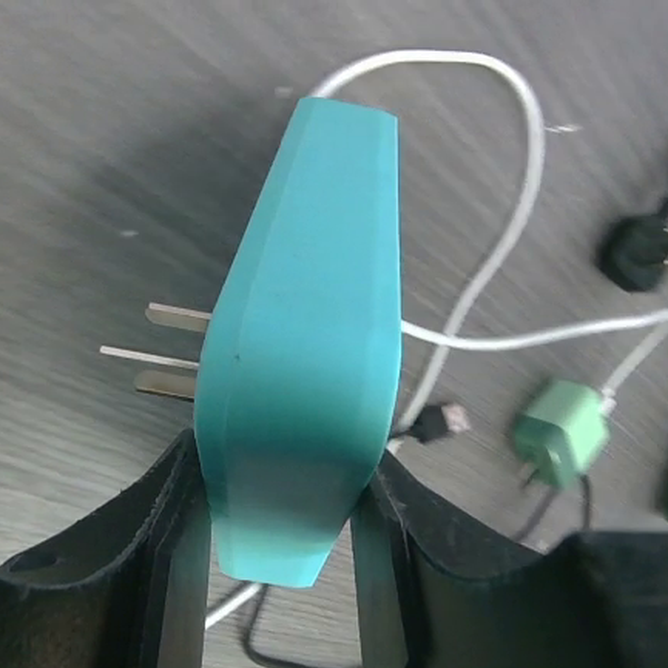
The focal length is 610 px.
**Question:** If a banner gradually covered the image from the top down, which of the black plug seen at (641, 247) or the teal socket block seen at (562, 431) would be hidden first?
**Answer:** the black plug

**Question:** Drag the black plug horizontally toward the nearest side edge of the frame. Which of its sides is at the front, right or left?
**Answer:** right

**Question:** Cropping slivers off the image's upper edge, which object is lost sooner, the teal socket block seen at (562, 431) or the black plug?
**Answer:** the black plug

